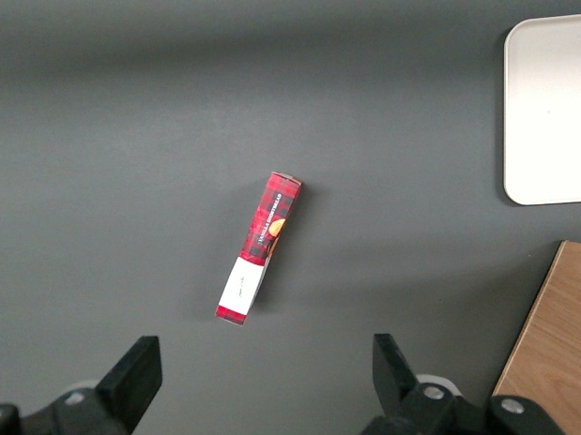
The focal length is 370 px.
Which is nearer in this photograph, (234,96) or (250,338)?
(234,96)

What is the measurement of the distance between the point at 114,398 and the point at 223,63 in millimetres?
517

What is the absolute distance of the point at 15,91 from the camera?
1.812ft

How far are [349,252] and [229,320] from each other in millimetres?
206

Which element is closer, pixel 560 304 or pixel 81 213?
pixel 560 304

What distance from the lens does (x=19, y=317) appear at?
0.60m

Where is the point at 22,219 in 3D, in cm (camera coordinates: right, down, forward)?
(-42.7, 0.4, 57.6)

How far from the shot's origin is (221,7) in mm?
528

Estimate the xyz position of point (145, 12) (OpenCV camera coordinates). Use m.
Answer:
(-0.214, -0.301, 0.534)

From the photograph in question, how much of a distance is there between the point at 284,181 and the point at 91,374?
479mm

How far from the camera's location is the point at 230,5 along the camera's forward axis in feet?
1.73

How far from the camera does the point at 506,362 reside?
22.65 inches

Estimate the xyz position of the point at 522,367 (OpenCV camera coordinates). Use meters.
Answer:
(0.348, 0.226, 0.540)

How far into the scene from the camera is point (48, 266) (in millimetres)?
583

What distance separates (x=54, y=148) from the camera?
56.1 centimetres

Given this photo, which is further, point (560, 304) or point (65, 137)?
point (65, 137)

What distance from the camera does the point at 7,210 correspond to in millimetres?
574

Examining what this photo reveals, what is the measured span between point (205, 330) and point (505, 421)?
553mm

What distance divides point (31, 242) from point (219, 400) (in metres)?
0.40

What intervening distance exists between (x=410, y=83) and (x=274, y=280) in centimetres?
35.9

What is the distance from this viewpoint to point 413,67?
52.8cm
